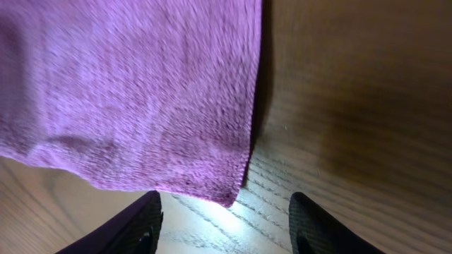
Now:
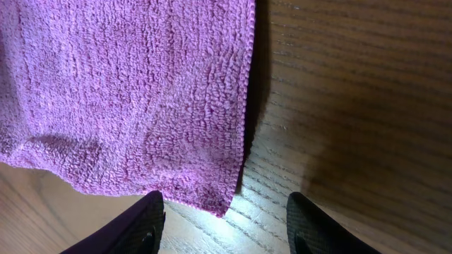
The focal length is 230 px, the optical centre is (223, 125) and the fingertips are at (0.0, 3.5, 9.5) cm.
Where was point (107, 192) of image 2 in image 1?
[124, 186]
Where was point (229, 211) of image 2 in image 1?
[235, 203]
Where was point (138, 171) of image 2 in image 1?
[154, 166]
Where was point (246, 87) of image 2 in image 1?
[252, 92]
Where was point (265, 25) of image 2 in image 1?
[269, 40]
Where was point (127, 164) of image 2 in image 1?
[144, 159]
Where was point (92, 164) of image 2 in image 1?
[108, 161]
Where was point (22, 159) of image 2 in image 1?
[38, 159]
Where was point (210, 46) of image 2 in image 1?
[221, 56]
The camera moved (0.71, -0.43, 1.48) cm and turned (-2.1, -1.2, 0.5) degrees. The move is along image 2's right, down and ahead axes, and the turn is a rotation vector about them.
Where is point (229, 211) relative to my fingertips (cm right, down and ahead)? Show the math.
Same point in image 1: (235, 203)
Lens distortion: small
With the camera's turn undone = (235, 203) rotated by (2.1, 1.2, -0.5) degrees = (240, 194)
Parallax in y = 194 − 211 = -17 px
Pixels from centre = 194 − 125 = 69 px
Depth = (focal length × move down − pixels from centre × move ahead) / parallax = (230 × (-0.43) − 69 × 1.48) / (-17) = (-98.9 − 102.12) / (-17) = -201.02 / (-17) = 11.8 cm
Right of the camera = (x − centre x) × depth / focal length = (229 − 223) × 11.8 / 230 = 0.3 cm
Down from the camera = (y − centre y) × depth / focal length = (211 − 125) × 11.8 / 230 = 4.4 cm
Offset = (right, down, depth) − fingertips = (0.3, 4.4, 11.8) − (0.0, 3.5, 9.5) = (0.3, 0.9, 2.3) cm
Would the fingertips close on that exact spot? no
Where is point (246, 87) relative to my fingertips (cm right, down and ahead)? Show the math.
Same point in image 1: (252, 92)
Lens distortion: small
With the camera's turn undone = (252, 92) rotated by (2.1, 1.2, -0.5) degrees = (257, 83)
Parallax in x = 257 − 246 = 11 px
Pixels from centre = 257 − 223 = 34 px
Depth = (focal length × move right − pixels from centre × move ahead) / parallax = (230 × 0.71 − 34 × 1.48) / 11 = (163.3 − 50.32) / 11 = 112.98 / 11 = 10.3 cm
Right of the camera = (x − centre x) × depth / focal length = (246 − 223) × 10.3 / 230 = 1.0 cm
Down from the camera = (y − centre y) × depth / focal length = (87 − 125) × 10.3 / 230 = -1.7 cm
Offset = (right, down, depth) − fingertips = (1.0, -1.7, 10.3) − (0.0, 3.5, 9.5) = (1.0, -5.2, 0.8) cm
Would the fingertips close on that exact spot? no
